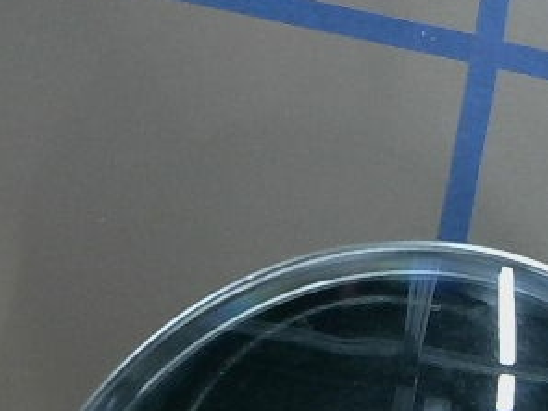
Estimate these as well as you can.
Q1. How much distance separates the camera from point (402,128)? A rough figure will do. Tell me briefly.
A1. Its depth is about 29 centimeters.

Q2. Tell me the distance from the viewpoint to point (158,84). A rough figure will do. Tell me briefly.
A2. Point (158,84) sits about 29 centimeters away.

Q3. how far apart point (219,102) and point (200,265)
A rough figure will do. Tell me briefly.
A3. Around 5 centimeters, point to point.

Q4. Give an estimate of the distance between point (402,128) and point (480,176). A rough figure will do. Tell me briefly.
A4. Around 3 centimeters.

